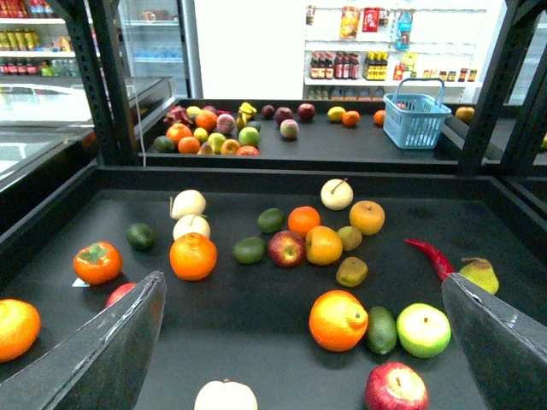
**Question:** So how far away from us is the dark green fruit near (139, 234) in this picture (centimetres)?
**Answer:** 76.9 centimetres.

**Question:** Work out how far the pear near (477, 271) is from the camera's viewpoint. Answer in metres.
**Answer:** 0.634 metres.

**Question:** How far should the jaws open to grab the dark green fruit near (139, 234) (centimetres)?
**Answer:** 6.6 centimetres.

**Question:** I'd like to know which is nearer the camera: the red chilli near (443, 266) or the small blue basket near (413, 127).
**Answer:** The red chilli.

